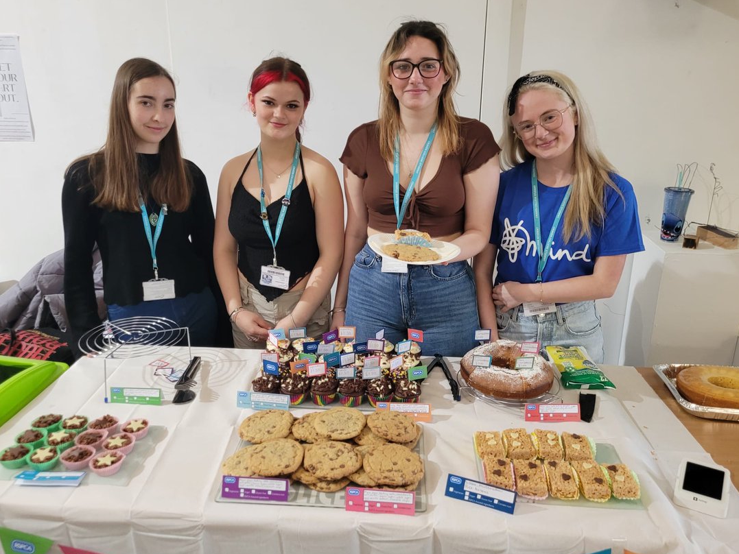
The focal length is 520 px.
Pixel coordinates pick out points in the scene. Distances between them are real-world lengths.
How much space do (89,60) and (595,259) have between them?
296 centimetres

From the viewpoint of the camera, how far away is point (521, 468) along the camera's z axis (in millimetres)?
1298

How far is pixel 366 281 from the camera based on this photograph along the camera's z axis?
6.46 feet

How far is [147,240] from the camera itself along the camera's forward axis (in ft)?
6.95

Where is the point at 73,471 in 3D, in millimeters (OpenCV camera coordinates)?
(-755, 497, 1326)

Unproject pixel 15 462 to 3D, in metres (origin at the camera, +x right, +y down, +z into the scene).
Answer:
(-0.90, 0.47, 1.32)

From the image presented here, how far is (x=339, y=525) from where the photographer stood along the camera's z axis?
3.88 feet

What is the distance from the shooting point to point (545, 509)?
3.97 ft

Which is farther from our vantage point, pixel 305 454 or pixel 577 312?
pixel 577 312

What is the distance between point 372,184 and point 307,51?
1.48 m

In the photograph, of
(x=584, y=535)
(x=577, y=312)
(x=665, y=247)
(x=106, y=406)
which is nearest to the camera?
(x=584, y=535)

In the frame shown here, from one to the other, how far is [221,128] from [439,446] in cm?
245

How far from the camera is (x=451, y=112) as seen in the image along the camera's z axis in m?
1.91

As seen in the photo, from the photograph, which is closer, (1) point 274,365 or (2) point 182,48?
(1) point 274,365

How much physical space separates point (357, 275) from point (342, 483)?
2.94 feet

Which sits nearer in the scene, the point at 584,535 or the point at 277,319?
the point at 584,535

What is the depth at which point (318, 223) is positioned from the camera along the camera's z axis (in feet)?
6.98

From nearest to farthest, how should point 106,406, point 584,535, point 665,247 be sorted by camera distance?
point 584,535, point 106,406, point 665,247

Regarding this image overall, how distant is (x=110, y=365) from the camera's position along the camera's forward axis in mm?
1815

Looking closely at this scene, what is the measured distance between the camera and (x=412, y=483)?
124 cm

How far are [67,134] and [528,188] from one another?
2772mm

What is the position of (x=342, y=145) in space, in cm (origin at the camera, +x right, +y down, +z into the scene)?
(-17, -82, 324)

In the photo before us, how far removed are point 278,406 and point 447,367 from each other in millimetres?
586
